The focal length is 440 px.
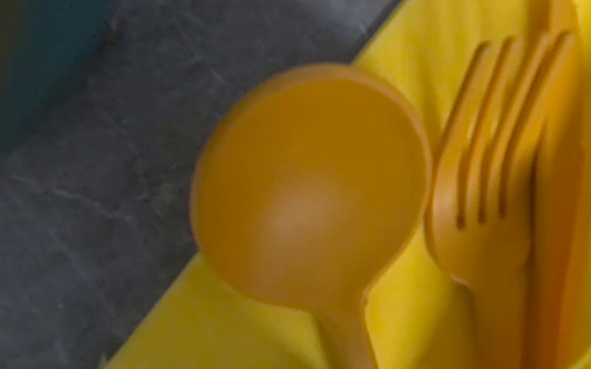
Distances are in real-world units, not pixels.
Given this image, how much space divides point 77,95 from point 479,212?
0.078m

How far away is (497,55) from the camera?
84 millimetres

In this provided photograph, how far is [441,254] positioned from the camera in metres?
0.088

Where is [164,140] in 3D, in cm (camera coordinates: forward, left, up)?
(8.0, 2.3, 0.7)

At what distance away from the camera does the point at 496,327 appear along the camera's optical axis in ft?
0.299

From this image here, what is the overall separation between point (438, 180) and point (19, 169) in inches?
2.97

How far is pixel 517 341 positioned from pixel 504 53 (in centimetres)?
5.5

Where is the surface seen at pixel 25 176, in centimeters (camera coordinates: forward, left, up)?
(7.8, 4.6, 0.1)

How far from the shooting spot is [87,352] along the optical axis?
86 mm

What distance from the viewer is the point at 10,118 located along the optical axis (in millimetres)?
75

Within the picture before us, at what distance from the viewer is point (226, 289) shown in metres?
0.086

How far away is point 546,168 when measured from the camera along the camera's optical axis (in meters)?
0.085

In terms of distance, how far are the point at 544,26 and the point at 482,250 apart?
0.043 m

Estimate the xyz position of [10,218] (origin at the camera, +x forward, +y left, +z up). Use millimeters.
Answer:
(79, 49, -5)

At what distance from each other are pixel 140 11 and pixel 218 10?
0.51 inches

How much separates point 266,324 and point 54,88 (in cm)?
5.5

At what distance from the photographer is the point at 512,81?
0.275 feet

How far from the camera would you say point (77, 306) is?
84 mm
